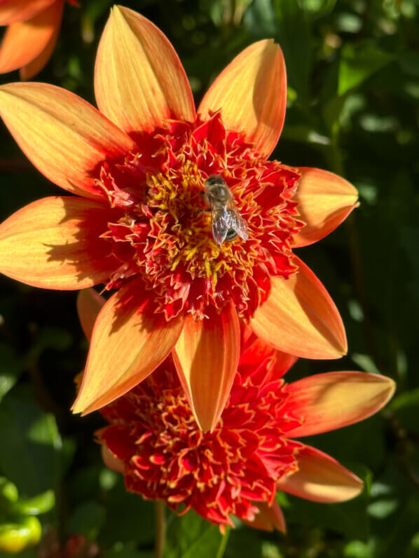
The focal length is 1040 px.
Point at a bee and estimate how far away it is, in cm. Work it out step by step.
Pixel: (223, 211)
Edges: (211, 175), (233, 239)
Size in pixels = sqrt((233 - 211)^2 + (239 - 175)^2) = 68 px
Real size ≈ 1.3 cm
Distance from the camera = focal length * real size / size in pixels = 1040 * 1.3 / 68 = 19.9 cm
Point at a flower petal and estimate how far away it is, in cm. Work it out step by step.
Pixel: (125, 347)
Edges: (87, 412), (150, 304)
Size in pixels = sqrt((150 - 87)^2 + (412 - 304)^2) = 125 px
Real size ≈ 2.5 cm
Distance from the camera = focal length * real size / size in pixels = 1040 * 2.5 / 125 = 20.8 cm
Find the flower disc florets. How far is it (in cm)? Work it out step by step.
Pixel: (185, 218)
Edges: (129, 153), (269, 286)
Size in pixels = sqrt((269 - 129)^2 + (286 - 153)^2) = 193 px
Real size ≈ 3.9 cm
Distance from the camera = focal length * real size / size in pixels = 1040 * 3.9 / 193 = 21.0 cm
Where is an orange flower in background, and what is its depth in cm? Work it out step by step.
Pixel: (237, 435)
Edges: (100, 438), (386, 402)
Size in pixels = sqrt((386 - 100)^2 + (438 - 402)^2) = 288 px
Real size ≈ 5.9 cm
Distance from the camera = focal length * real size / size in pixels = 1040 * 5.9 / 288 = 21.3 cm
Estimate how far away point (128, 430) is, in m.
0.22
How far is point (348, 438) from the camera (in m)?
0.26
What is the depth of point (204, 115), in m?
0.21
